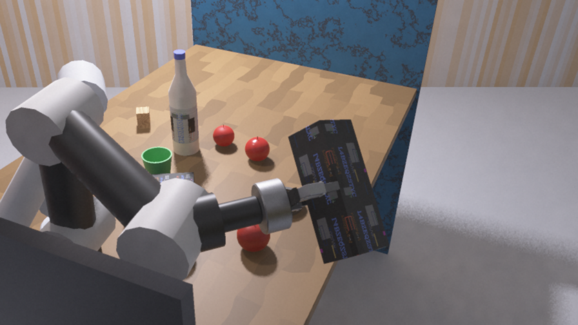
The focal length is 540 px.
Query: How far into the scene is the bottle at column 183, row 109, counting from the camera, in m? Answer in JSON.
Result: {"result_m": 1.47}
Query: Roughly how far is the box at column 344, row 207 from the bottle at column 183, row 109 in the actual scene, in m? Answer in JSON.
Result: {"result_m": 0.81}
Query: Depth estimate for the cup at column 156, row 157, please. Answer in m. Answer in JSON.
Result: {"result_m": 1.44}
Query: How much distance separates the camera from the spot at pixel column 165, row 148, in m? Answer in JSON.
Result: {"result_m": 1.42}
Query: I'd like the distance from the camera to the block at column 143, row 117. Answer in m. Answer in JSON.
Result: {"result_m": 1.65}
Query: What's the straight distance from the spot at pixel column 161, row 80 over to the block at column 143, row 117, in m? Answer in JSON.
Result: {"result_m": 0.36}
